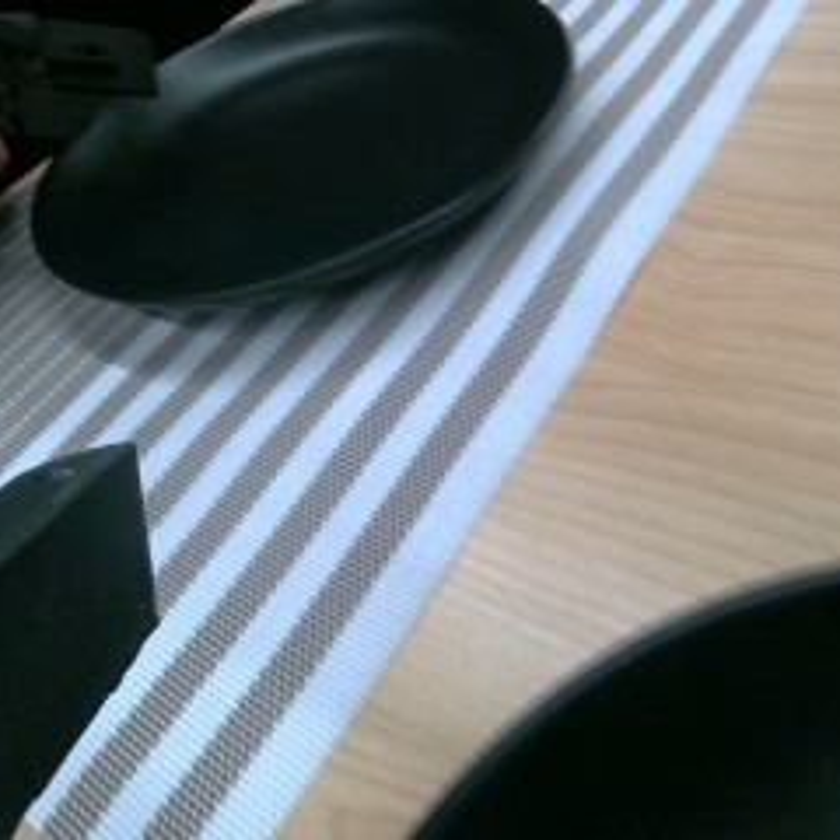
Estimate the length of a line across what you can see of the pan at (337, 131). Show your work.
True size ≈ 20.1 cm
Edges: (32, 215), (565, 82)
Apparent size = √((565 − 32)² + (215 − 82)²) = 549 px
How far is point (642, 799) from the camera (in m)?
0.121
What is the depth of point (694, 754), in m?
0.121
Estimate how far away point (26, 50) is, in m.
0.262
